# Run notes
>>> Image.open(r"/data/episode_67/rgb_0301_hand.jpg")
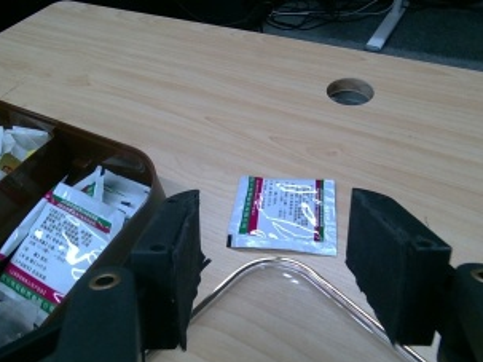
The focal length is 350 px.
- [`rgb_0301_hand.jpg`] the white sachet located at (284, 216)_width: 0.08m
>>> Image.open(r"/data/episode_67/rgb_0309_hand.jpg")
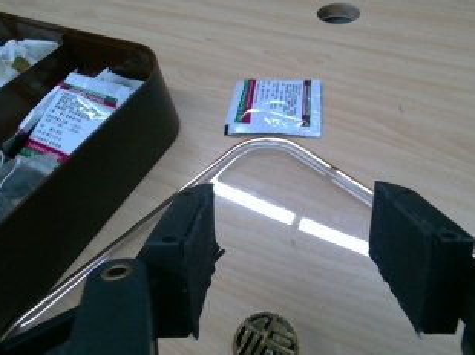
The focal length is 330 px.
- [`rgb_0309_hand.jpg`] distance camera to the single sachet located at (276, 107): 0.30m
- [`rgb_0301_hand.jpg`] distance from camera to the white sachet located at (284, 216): 0.28m
